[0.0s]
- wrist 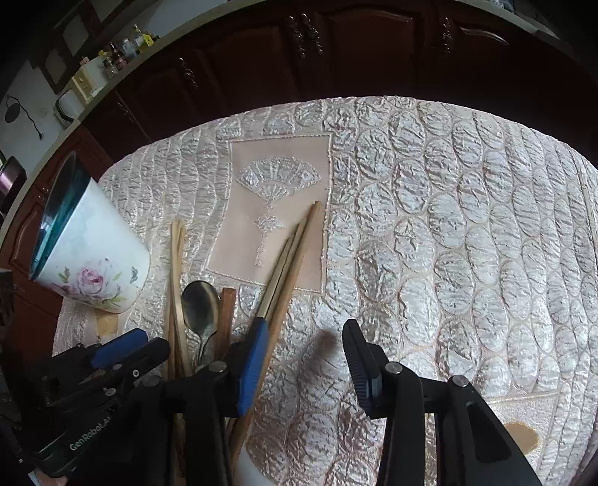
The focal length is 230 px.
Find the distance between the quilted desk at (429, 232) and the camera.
I'd estimate 14.7 centimeters.
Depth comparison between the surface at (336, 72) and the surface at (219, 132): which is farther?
That would be the surface at (336, 72).
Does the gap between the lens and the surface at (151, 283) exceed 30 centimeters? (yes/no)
no
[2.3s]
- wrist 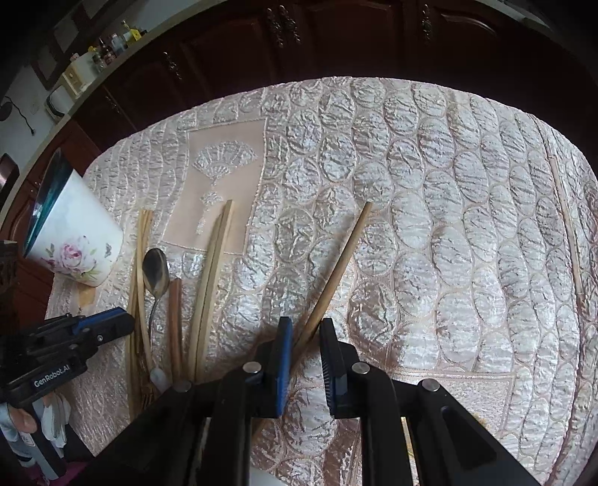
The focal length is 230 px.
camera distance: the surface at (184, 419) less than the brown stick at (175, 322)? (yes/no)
yes
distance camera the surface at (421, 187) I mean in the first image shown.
Approximately 15.3 centimeters.
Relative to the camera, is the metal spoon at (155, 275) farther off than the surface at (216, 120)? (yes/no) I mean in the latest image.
no
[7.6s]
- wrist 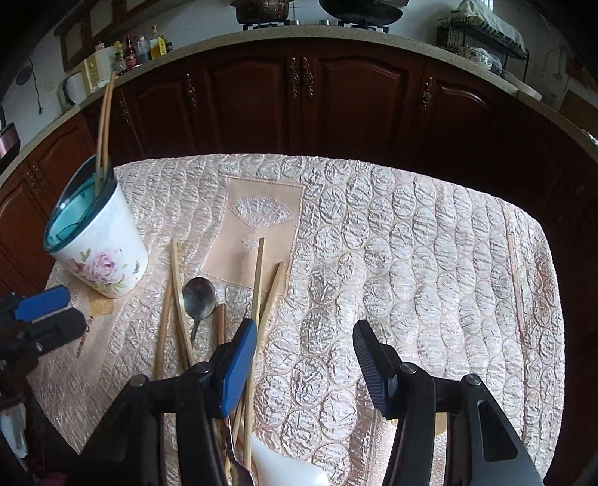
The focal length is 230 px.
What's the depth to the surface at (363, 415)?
The surface at (363, 415) sits about 15.1 centimeters away.
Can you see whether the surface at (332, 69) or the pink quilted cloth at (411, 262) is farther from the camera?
I think the surface at (332, 69).
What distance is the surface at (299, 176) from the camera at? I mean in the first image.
I'd say 18.2 centimeters.
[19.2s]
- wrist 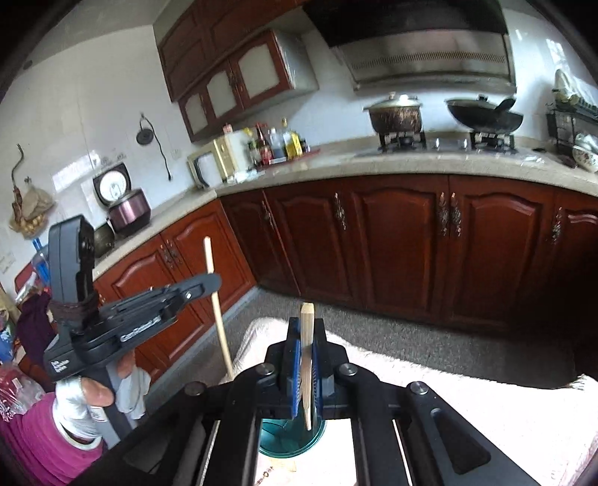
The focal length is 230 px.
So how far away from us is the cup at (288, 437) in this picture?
Looks like 24.7 centimeters.
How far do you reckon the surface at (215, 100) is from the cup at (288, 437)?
About 171.9 centimeters.
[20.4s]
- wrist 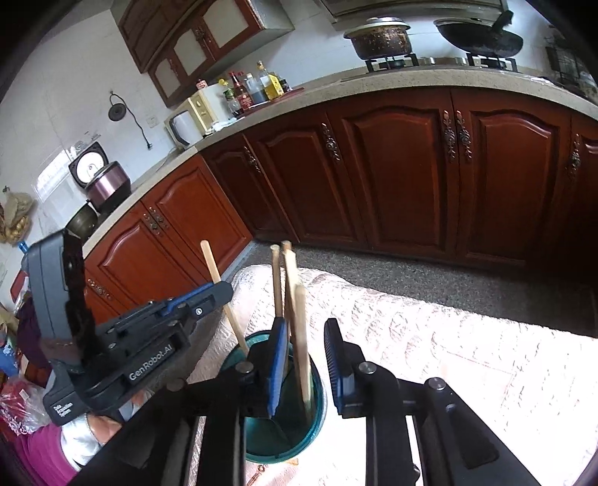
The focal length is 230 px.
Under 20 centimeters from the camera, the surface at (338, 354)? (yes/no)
yes
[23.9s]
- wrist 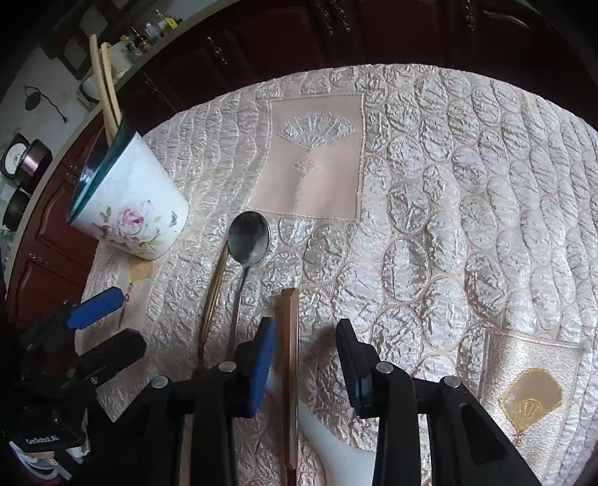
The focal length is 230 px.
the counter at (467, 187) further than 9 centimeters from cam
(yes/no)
yes
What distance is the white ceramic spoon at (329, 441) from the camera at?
Roughly 10.4 centimeters from the viewpoint.
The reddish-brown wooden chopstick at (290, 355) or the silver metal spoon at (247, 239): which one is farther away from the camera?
The silver metal spoon is the more distant one.
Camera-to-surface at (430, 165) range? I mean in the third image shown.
Somewhere near 74.4 centimeters.
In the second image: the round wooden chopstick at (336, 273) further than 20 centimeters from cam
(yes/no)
no
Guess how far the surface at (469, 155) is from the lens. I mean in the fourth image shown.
Approximately 50.9 centimeters.
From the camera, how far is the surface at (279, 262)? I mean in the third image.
Somewhere near 23.9 centimeters.
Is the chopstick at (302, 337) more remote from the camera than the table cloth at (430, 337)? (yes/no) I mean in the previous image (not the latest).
no
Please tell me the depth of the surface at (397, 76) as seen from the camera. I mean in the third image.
It's about 50.4 centimeters away.
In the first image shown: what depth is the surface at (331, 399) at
It's roughly 11.7 centimeters from the lens.
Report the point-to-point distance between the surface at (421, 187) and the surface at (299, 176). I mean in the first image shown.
That's roughly 9.8 centimeters.
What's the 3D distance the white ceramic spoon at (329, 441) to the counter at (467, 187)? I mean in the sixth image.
About 19.8 centimeters.
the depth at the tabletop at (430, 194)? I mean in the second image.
Estimated at 14.8 centimeters.
